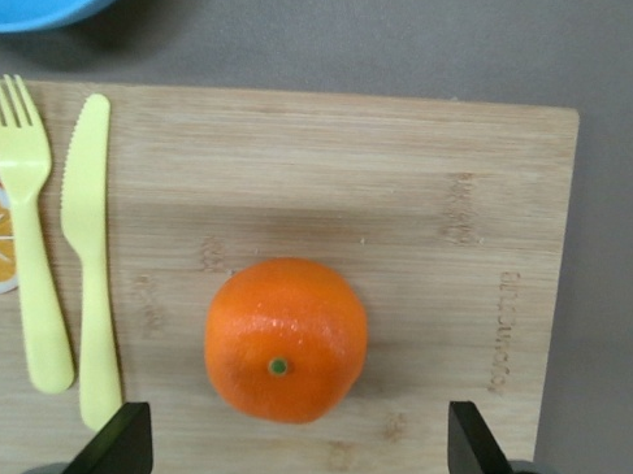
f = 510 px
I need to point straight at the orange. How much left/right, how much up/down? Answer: 0.9 centimeters left, 1.1 centimeters up
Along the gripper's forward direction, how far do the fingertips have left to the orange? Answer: Roughly 4.1 centimeters
